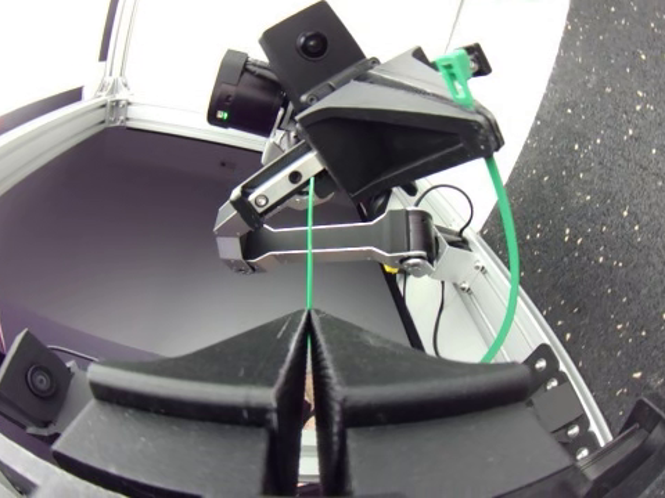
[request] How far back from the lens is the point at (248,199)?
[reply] 149 mm
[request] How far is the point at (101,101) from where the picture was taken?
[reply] 501 mm
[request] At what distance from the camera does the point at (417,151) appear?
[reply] 112 mm
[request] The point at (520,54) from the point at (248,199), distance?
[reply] 534 mm
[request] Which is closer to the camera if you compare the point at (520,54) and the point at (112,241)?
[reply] the point at (520,54)
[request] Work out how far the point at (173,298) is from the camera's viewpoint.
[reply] 639 mm
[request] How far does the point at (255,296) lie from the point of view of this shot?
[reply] 716 mm
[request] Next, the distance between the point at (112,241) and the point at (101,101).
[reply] 350 mm
